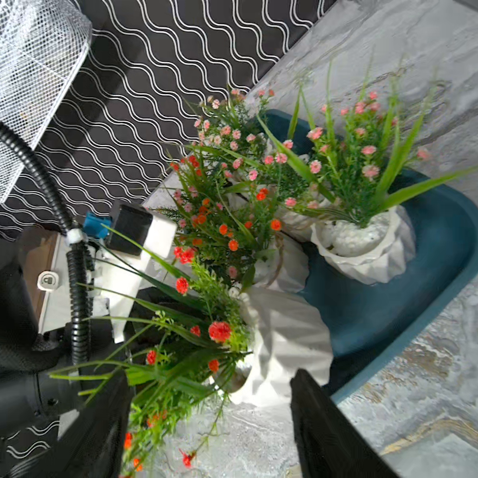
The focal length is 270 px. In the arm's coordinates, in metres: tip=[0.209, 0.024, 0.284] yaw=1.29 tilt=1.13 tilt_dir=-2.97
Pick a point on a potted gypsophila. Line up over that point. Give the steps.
Potted gypsophila: pixel (362, 231)
Spot straight below the gripper: (394, 388)
Gap right in the picture ≈ 0.021 m, ignoring height (the point only appears left of the landing spot because of the viewpoint)
Gap up in the picture ≈ 0.135 m
Picture right, in the arm's axes = (cos(yaw), sin(yaw)) = (cos(1.29), sin(1.29)) = (0.277, 0.961)
Picture up, in the arm's axes = (-sin(yaw), cos(yaw)) = (-0.961, 0.277)
Move = gap right × picture right + gap up × picture up = 0.021 × (0.277, 0.961) + 0.135 × (-0.961, 0.277) = (-0.124, 0.058) m
New position = tip + move = (0.209, 0.024) + (-0.124, 0.058) = (0.085, 0.082) m
Distance to move = √((-0.124)² + 0.058²) = 0.137 m
Lined up already (within 0.02 m)? 0.137 ≥ 0.02, so no
